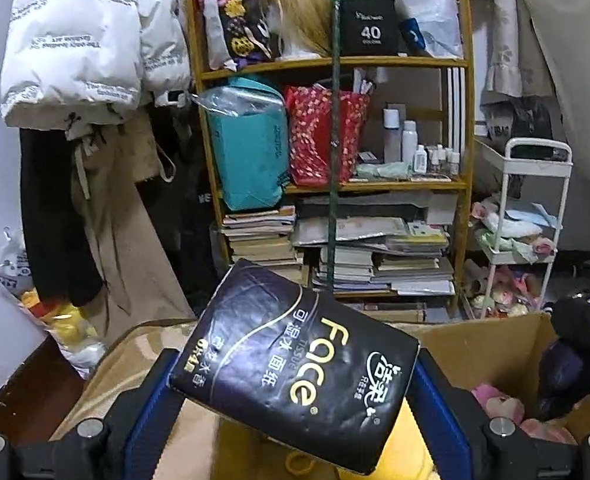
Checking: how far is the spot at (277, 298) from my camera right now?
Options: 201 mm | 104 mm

104 mm

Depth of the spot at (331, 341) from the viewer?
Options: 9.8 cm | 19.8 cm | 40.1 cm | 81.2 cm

9.8 cm

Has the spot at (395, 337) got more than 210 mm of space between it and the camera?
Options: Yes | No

No

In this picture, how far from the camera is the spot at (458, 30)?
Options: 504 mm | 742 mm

742 mm

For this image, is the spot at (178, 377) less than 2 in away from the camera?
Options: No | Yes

No

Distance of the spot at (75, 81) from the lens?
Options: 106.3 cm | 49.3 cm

49.3 cm

